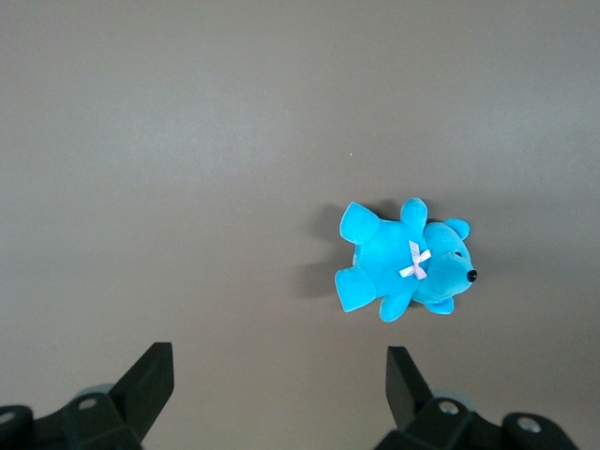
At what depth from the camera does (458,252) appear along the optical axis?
0.515m

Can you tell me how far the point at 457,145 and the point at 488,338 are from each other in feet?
0.994

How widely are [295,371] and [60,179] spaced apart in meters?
0.480

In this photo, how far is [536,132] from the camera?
0.513m

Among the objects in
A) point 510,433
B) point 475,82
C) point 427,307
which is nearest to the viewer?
point 510,433

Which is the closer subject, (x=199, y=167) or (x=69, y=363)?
(x=199, y=167)

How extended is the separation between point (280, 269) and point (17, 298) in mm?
443

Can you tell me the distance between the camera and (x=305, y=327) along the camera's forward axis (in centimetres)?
58.3

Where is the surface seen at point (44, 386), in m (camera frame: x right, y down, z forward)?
(-0.449, 0.273, 0.630)

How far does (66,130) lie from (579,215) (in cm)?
77.4

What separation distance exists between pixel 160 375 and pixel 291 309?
1.489 feet

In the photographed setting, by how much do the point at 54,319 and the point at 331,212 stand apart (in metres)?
0.492

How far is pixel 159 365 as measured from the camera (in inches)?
5.14

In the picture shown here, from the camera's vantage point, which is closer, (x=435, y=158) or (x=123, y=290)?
(x=435, y=158)

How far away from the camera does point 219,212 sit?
0.555 meters

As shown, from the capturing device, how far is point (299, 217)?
1.808 ft

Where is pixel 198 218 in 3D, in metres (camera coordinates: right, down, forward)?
(-0.160, -0.017, 0.559)

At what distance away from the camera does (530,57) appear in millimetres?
497

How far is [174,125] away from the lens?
1.756ft

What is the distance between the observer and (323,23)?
0.502 m

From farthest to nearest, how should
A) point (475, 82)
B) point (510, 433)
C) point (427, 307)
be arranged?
1. point (427, 307)
2. point (475, 82)
3. point (510, 433)

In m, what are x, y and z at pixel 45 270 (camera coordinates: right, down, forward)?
(-0.418, 0.066, 0.587)
